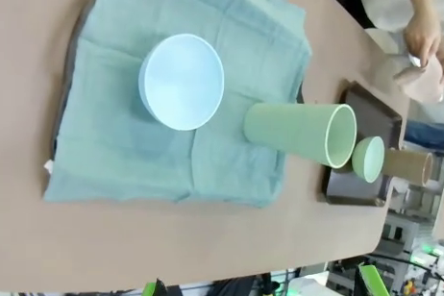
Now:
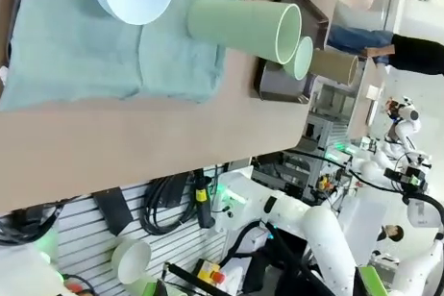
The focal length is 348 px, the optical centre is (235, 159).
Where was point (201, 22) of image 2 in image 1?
[254, 127]
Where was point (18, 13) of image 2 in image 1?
[65, 112]
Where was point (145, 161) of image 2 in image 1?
[202, 264]
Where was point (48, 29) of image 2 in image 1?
[95, 130]
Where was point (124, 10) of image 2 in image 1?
[168, 115]
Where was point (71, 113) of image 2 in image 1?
[122, 211]
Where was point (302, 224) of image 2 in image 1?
out of view
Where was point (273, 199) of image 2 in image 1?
out of view
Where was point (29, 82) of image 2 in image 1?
[75, 177]
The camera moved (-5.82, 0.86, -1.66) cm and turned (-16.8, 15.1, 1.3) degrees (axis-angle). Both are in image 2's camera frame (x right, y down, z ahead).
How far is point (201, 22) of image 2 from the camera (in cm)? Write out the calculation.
Same point in image 1: (254, 127)
Lens distortion: too large to triangulate
Depth ≈ 50.9 cm
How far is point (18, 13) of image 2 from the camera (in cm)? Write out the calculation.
Same point in image 1: (65, 112)
Lens distortion: too large to triangulate
Depth ≈ 29.0 cm
